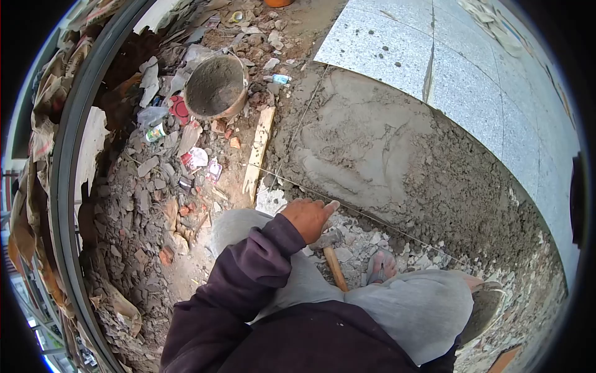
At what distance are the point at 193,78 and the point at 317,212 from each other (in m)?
0.658

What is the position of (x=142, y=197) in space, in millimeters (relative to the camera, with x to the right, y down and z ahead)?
(-704, -14, 687)

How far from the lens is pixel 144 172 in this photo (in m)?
0.661

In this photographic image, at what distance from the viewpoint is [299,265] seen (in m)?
0.370

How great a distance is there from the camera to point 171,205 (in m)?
0.765

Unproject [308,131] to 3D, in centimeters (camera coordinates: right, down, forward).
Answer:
(4.4, -20.1, 53.3)

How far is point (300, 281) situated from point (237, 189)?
1.581 ft

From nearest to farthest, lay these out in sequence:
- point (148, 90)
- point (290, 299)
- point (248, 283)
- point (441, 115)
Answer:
point (248, 283), point (290, 299), point (441, 115), point (148, 90)

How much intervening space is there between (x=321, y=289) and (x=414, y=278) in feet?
0.680

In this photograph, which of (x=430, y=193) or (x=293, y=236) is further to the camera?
(x=430, y=193)

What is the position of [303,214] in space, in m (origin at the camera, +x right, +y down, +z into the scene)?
(0.015, 0.022, 0.295)

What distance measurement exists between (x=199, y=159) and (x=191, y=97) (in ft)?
0.868

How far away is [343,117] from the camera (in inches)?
20.19

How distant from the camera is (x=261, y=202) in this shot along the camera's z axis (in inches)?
26.94

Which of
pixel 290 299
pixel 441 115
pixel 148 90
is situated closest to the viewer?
pixel 290 299

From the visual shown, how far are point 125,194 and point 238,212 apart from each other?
2.540 ft

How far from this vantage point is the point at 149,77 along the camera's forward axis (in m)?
0.565

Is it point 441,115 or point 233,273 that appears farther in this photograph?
point 441,115

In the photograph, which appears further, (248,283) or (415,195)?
(415,195)

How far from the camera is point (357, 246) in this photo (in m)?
0.572

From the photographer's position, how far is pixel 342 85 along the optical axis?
50.8cm

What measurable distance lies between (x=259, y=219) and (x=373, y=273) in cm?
40.6

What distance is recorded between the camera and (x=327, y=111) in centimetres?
52.2
